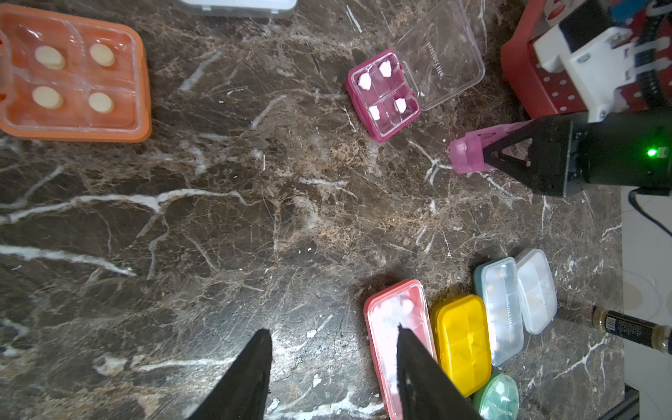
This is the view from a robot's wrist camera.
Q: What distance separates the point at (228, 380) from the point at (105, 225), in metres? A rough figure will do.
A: roughly 0.15 metres
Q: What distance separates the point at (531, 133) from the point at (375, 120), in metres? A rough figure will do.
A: roughly 0.15 metres
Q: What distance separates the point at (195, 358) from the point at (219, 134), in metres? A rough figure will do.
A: roughly 0.16 metres
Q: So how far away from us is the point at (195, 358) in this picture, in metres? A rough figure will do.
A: Approximately 0.17 metres.
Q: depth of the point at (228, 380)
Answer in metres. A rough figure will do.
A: Its depth is about 0.07 metres.
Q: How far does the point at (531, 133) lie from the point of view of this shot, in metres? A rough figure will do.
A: Around 0.23 metres.
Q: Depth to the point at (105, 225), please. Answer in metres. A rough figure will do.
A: Depth: 0.15 metres.
